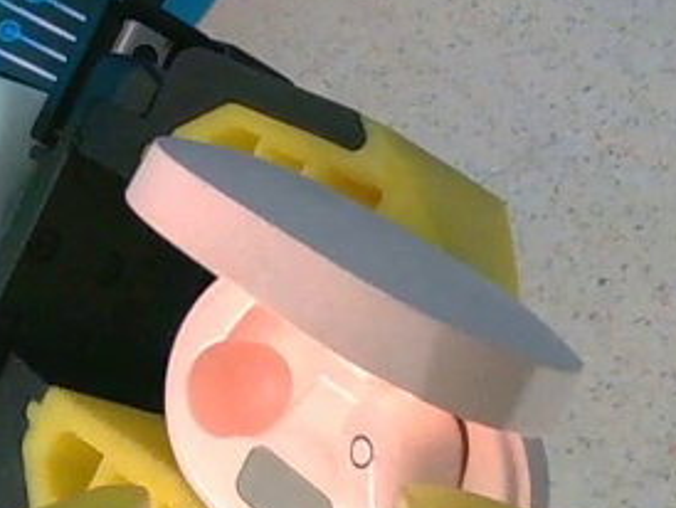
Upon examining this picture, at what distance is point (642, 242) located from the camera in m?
0.434

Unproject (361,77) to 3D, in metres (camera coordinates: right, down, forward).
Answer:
(0.013, -0.106, 0.575)

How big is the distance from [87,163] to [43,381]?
0.040 metres

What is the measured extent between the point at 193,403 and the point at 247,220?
0.168ft

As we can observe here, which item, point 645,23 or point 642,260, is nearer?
point 642,260

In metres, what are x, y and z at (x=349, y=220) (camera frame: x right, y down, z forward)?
(0.001, -0.004, 0.117)

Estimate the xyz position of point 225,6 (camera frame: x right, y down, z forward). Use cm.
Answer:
(-8.2, -18.1, 69.0)

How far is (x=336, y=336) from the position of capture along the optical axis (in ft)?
0.326

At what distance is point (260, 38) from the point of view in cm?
65.2

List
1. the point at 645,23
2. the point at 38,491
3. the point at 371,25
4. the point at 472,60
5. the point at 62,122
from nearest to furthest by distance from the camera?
the point at 38,491 < the point at 62,122 < the point at 645,23 < the point at 472,60 < the point at 371,25

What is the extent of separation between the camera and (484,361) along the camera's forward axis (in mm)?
99

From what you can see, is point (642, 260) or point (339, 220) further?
point (642, 260)

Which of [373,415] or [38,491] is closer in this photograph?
[373,415]

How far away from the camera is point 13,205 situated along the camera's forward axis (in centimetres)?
18.9

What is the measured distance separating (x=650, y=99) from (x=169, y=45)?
1.042 ft

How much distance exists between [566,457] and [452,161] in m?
0.163

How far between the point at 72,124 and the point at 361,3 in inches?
17.64

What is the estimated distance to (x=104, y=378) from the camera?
18.4 cm

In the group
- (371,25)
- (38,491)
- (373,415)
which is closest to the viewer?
(373,415)

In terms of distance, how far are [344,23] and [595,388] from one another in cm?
28.4

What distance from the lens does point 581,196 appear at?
45.9 cm

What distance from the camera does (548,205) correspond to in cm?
46.9

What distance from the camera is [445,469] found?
12.4cm
